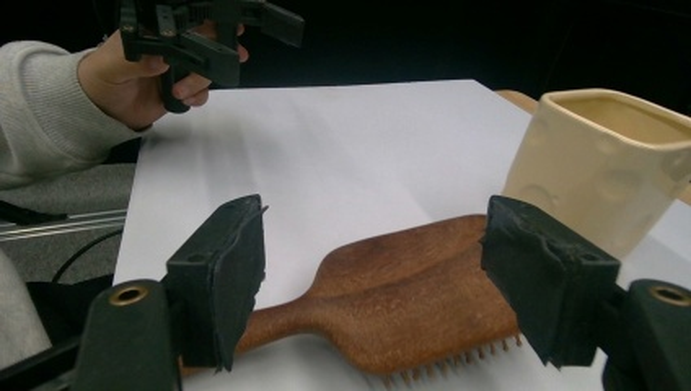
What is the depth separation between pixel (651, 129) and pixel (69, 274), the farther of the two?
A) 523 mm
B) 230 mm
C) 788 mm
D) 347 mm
C) 788 mm
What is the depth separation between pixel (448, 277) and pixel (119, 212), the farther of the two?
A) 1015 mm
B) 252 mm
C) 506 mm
A) 1015 mm
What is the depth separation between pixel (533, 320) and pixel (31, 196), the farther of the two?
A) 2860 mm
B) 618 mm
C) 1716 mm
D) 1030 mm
D) 1030 mm
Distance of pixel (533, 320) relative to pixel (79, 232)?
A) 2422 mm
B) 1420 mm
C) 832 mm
B) 1420 mm
